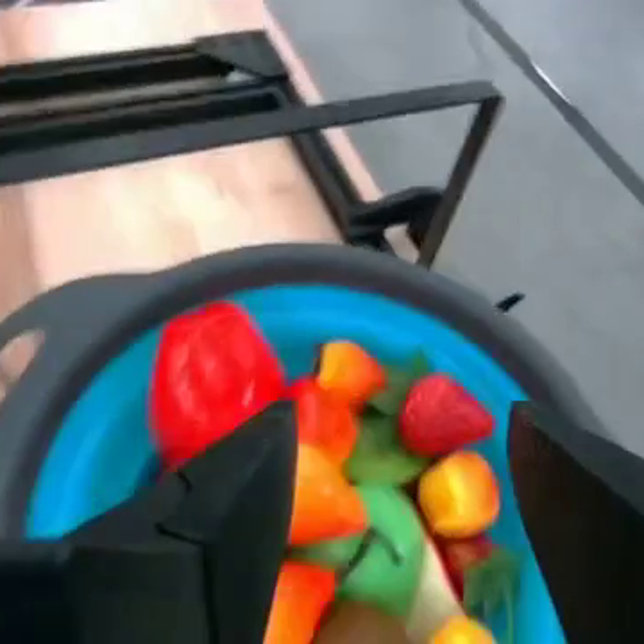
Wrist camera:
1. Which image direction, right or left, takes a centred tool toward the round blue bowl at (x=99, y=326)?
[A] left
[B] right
A
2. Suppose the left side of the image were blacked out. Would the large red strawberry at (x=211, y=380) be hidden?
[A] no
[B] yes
B
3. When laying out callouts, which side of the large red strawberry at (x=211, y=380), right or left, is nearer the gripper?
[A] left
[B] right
B
